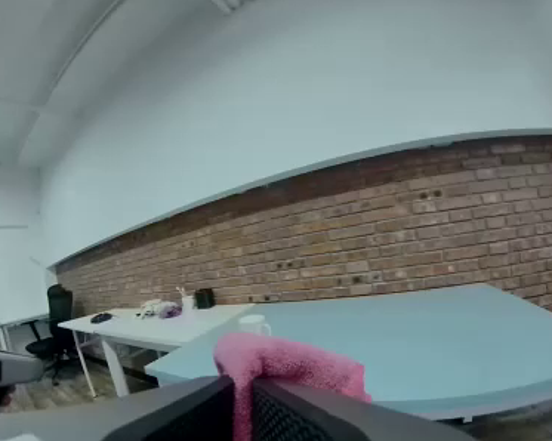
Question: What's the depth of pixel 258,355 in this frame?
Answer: About 3.6 inches.

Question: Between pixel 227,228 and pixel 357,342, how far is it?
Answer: About 37.8 inches.

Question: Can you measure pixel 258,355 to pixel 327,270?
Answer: About 39.5 inches.

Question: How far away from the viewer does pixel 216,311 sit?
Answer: About 43.9 inches.

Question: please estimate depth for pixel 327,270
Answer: About 41.3 inches.

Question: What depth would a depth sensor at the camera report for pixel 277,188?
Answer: About 46.6 inches.

